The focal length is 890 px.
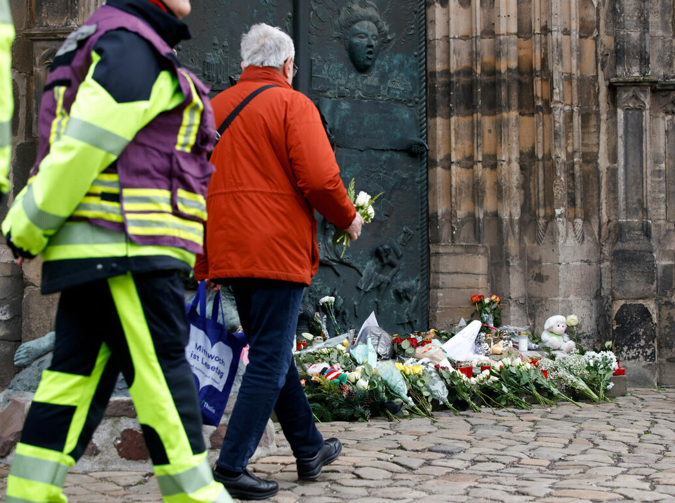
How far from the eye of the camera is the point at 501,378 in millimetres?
6475

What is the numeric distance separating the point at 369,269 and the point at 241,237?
15.9ft

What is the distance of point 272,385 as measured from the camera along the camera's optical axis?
3435mm

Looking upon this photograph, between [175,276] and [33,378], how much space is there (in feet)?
7.46

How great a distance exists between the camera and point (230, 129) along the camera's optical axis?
3608 mm

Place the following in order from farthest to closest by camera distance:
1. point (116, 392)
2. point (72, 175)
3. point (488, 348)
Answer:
point (488, 348)
point (116, 392)
point (72, 175)

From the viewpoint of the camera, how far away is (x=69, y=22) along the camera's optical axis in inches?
241

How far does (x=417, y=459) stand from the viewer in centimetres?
427

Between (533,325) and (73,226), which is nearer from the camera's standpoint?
(73,226)

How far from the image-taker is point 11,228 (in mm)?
2326

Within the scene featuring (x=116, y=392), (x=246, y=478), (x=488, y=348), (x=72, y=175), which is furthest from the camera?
(x=488, y=348)

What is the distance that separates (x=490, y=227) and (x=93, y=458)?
5241 mm

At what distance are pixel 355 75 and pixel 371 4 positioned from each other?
0.71 metres

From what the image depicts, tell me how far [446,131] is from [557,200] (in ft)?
4.09

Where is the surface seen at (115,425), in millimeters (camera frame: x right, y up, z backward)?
(-1043, -818, -4167)

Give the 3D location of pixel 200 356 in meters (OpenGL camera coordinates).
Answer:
(-0.56, -0.43, -3.64)

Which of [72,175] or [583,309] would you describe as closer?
[72,175]

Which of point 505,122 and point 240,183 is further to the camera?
point 505,122

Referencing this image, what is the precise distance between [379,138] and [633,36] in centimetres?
260

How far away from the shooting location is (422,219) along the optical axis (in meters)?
8.49

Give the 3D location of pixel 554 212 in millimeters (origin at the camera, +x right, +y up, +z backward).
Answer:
(2045, 371, -8331)

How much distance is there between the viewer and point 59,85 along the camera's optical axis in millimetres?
2525

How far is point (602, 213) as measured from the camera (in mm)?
8408
